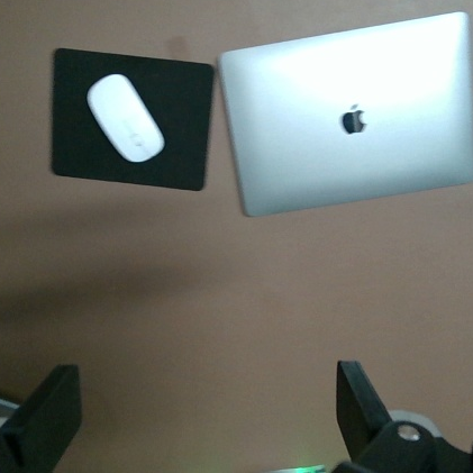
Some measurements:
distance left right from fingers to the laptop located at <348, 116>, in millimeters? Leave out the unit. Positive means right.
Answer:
149
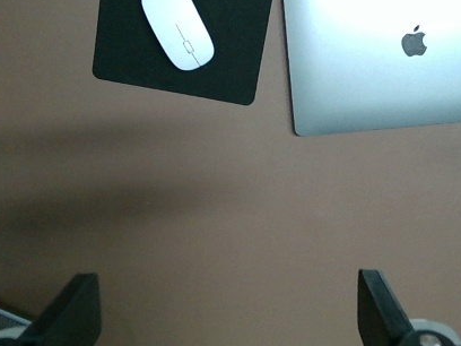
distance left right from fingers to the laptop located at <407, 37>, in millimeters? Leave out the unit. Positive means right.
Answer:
190
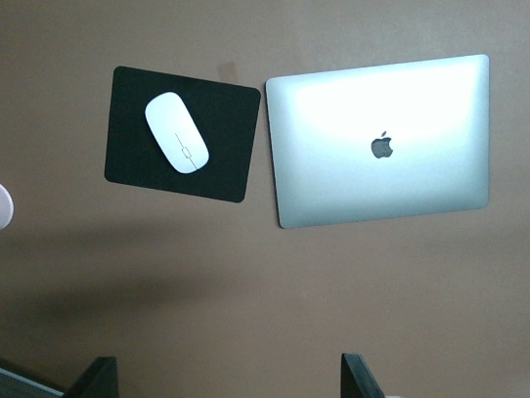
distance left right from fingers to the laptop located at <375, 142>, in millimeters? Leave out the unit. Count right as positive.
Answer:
177
